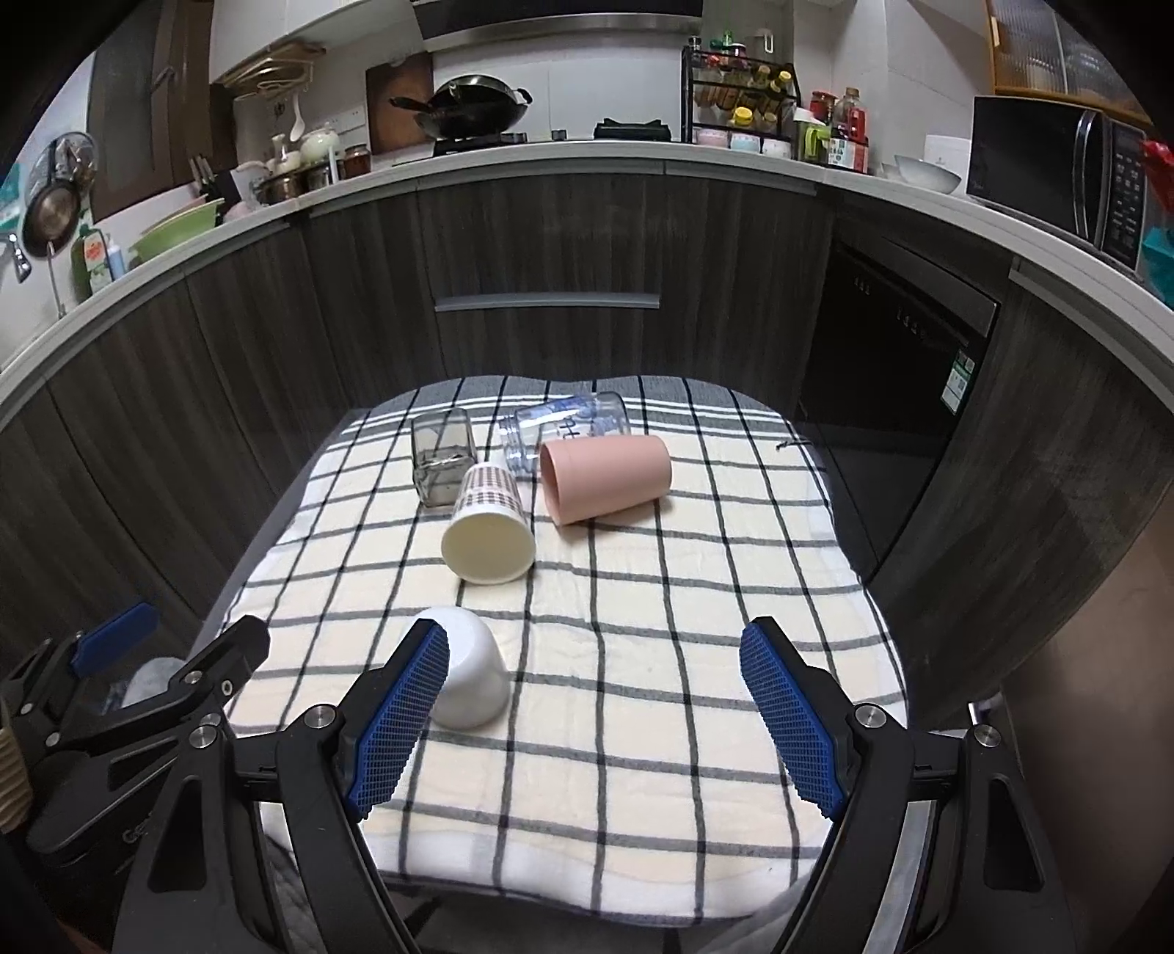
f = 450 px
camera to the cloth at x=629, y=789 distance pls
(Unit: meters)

The cloth at x=629, y=789 sits about 0.238 m away.

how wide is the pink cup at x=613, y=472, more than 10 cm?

No

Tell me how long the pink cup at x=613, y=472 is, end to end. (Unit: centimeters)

11.9 cm.

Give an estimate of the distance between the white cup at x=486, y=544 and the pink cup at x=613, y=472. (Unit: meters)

Just about 0.120 m.

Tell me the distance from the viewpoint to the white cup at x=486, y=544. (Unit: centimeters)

The white cup at x=486, y=544 sits about 33.5 cm away.

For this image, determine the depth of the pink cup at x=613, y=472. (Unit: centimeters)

37.5 cm from the camera.

